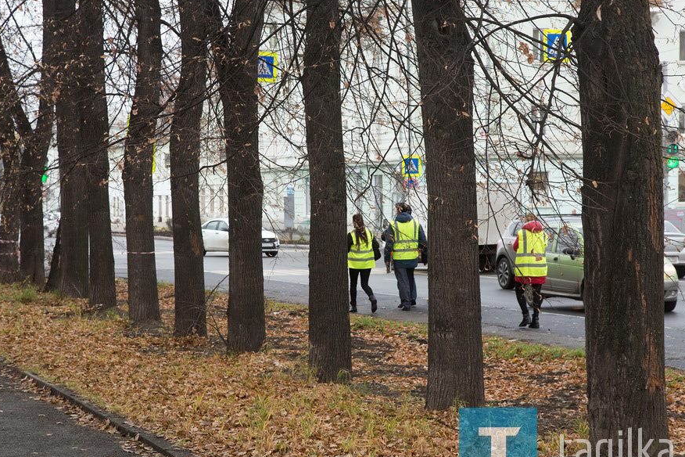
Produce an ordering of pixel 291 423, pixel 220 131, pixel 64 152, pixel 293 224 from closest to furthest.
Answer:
1. pixel 291 423
2. pixel 220 131
3. pixel 64 152
4. pixel 293 224

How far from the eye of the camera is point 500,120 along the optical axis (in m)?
6.18

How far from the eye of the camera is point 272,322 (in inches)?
567

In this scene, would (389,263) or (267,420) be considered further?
(389,263)

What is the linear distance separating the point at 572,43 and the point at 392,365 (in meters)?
5.84

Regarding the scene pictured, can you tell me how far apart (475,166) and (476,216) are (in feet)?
1.41

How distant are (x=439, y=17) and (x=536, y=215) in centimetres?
188

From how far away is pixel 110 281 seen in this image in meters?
15.0

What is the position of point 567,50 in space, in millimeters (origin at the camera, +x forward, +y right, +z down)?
(5454, 1440, -1139)

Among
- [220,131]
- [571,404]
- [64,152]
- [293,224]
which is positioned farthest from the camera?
[293,224]

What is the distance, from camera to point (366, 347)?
11.9m

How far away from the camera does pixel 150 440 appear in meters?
6.56

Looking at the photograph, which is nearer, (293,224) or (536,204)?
(536,204)

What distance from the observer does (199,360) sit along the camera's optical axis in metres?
9.99

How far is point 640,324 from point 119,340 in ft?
26.7

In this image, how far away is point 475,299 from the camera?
723cm

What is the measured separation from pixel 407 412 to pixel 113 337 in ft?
20.1

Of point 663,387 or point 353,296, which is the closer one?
point 663,387

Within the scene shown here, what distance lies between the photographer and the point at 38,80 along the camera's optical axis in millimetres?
16124

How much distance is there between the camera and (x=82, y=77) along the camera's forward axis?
12.3 meters

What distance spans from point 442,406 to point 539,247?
7.08 m

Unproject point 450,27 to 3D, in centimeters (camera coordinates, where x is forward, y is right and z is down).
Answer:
(700, 88, -165)

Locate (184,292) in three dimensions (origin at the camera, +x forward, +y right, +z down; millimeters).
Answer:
(11713, -2176, 876)
